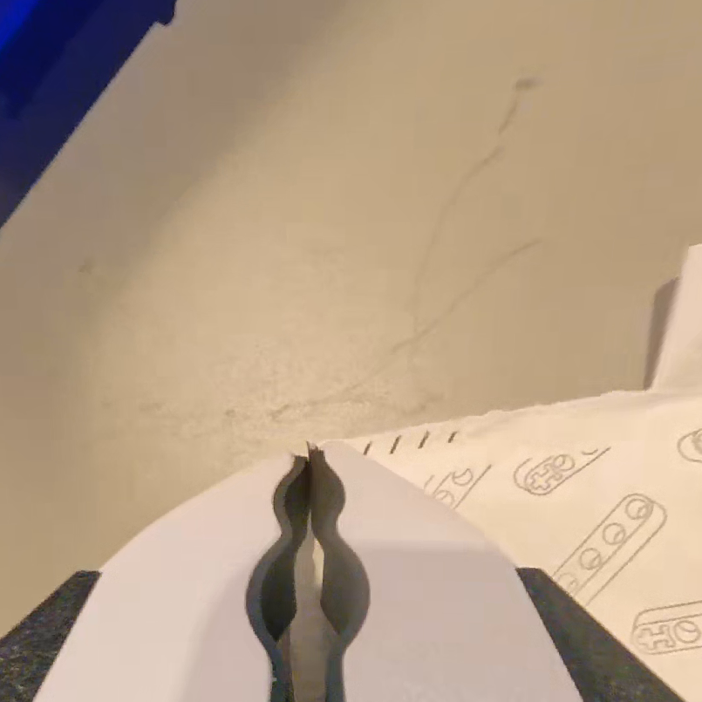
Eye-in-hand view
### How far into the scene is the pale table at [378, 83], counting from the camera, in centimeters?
~17 centimeters

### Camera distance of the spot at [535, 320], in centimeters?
~15 centimeters

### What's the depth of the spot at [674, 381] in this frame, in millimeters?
~148 millimeters

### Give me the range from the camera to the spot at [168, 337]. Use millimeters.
~152 millimeters

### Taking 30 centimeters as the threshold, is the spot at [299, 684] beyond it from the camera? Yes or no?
No

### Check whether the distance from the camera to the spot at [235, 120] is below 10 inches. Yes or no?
Yes

